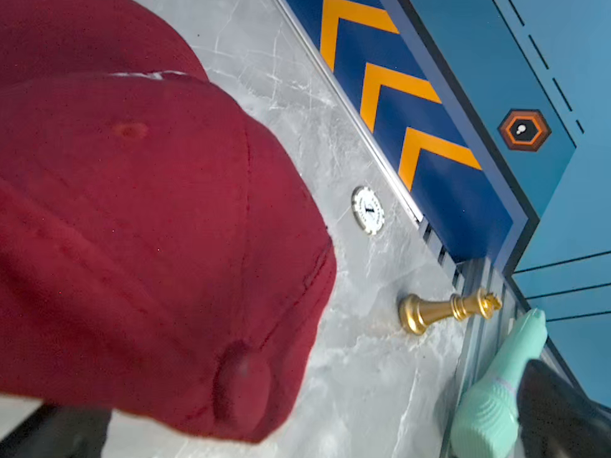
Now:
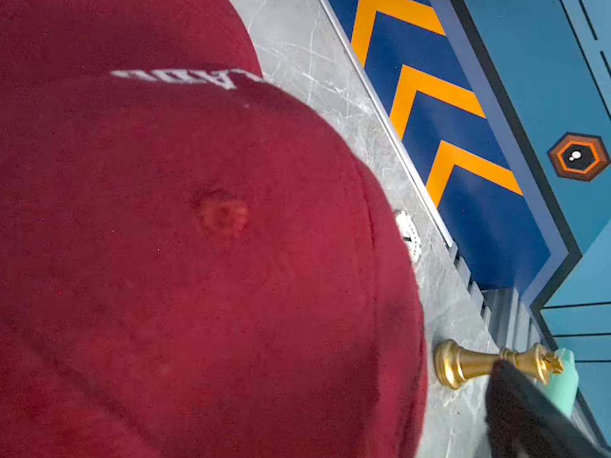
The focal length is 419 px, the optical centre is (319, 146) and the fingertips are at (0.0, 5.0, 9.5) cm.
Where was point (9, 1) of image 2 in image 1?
[1, 37]
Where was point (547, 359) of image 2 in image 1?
[488, 298]
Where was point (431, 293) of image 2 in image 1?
[396, 256]
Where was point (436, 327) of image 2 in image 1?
[401, 284]
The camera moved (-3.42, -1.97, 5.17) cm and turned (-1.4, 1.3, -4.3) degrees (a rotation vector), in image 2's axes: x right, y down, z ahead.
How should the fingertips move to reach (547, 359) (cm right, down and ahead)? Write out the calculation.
Match in image 1: (488, 298)
Lens distortion: small
Without the rotation = (488, 298) rotated by (1.4, -1.3, 4.3) degrees = (464, 297)
Disparity in x = 464 − 547 = -83 px
Pixels from centre = 464 − 319 = 145 px
Depth = (focal length × move right − pixels from centre × move ahead) / disparity = (419 × (-3.42) − 145 × 5.17) / (-83) = (-1432.98 − 749.65) / (-83) = -2182.63 / (-83) = 26.3 cm
Right of the camera ≈ 14.4 cm
Down from the camera ≈ 12.5 cm
Offset = (right, down, depth) − fingertips = (14.4, 12.5, 26.3) − (0.0, 5.0, 9.5) = (14.4, 7.5, 16.8) cm
Between the fingers? no
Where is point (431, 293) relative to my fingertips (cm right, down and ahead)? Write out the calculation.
Match in image 1: (396, 256)
Lens distortion: small
Without the rotation = (396, 256) rotated by (1.4, -1.3, 4.3) degrees = (378, 250)
Disparity in x = 378 − 431 = -53 px
Pixels from centre = 378 − 319 = 59 px
Depth = (focal length × move right − pixels from centre × move ahead) / disparity = (419 × (-3.42) − 59 × 5.17) / (-53) = (-1432.98 − 305.03) / (-53) = -1738.01 / (-53) = 32.8 cm
Right of the camera ≈ 8.8 cm
Down from the camera ≈ 10.8 cm
Offset = (right, down, depth) − fingertips = (8.8, 10.8, 32.8) − (0.0, 5.0, 9.5) = (8.8, 5.8, 23.3) cm
Between the fingers? no
